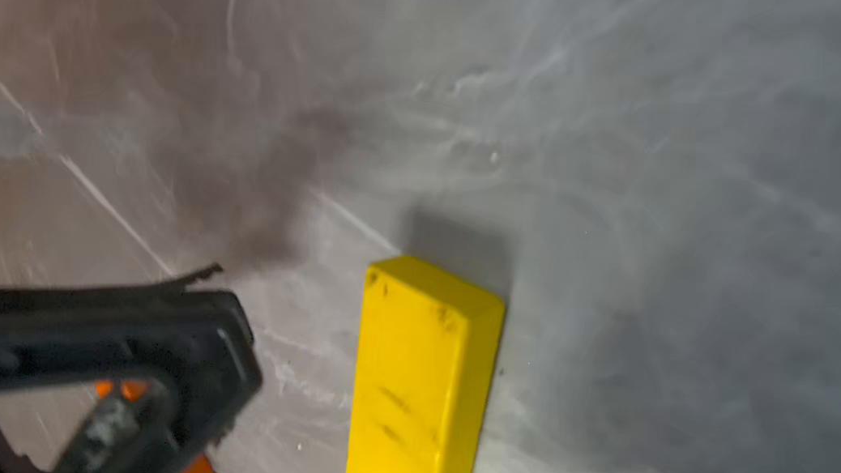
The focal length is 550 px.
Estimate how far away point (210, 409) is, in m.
0.094
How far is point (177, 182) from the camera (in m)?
0.194
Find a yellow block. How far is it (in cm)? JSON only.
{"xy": [432, 319], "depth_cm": 11.1}
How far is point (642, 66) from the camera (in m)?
0.091
